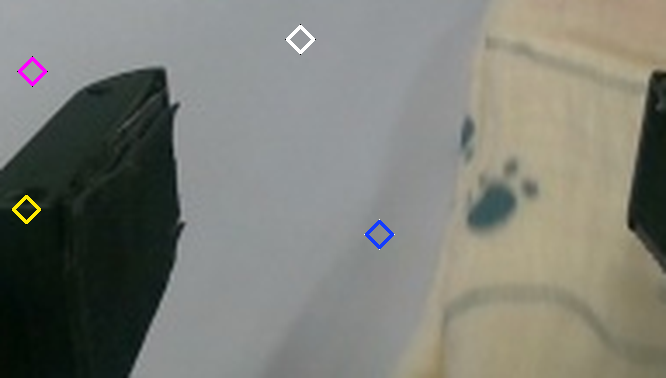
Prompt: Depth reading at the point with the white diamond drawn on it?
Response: I'd estimate 19.7cm.

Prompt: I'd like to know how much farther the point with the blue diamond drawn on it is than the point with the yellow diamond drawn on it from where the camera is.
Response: Looks like 9.4cm.

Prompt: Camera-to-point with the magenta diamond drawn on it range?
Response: Estimated at 19.3cm.

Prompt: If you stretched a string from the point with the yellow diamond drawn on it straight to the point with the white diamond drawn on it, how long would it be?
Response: About 13.2cm, straight-line.

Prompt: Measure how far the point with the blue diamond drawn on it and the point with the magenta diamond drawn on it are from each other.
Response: It comes to 9.9cm.

